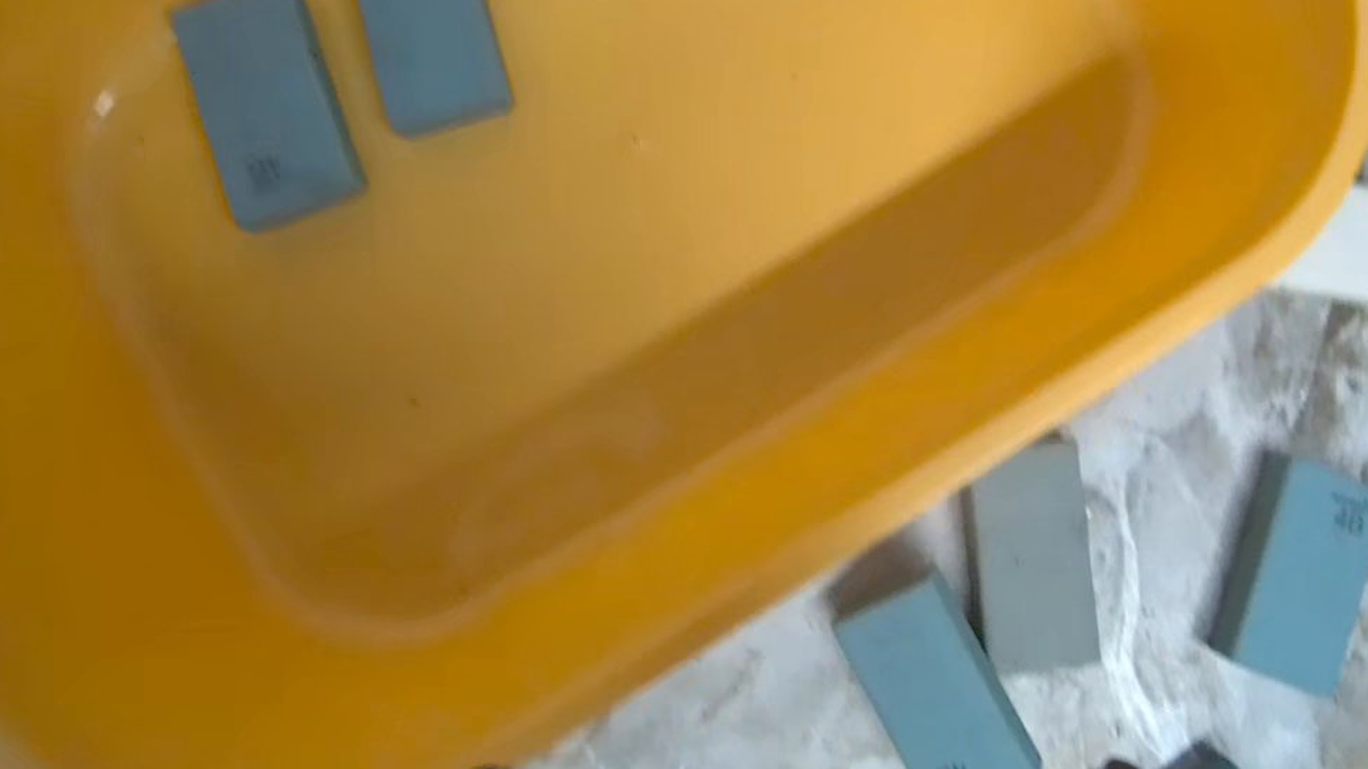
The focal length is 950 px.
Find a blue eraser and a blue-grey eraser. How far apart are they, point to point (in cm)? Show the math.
Blue eraser: at (1307, 543), depth: about 20.4 cm
Blue-grey eraser: at (252, 54), depth: about 19.1 cm
Offset in the image plane: about 23.8 cm
Depth offset = 20.4 - 19.1 = 1.3 cm
Straight-line distance = sqrt(offset in the image plane^2 + depth offset^2) = sqrt(23.8^2 + 1.3^2) = 23.8 cm
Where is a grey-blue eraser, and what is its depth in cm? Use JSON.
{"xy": [441, 72], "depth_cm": 19.2}
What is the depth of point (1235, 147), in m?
0.18
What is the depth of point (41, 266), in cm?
18.2
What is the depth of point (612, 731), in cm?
20.0
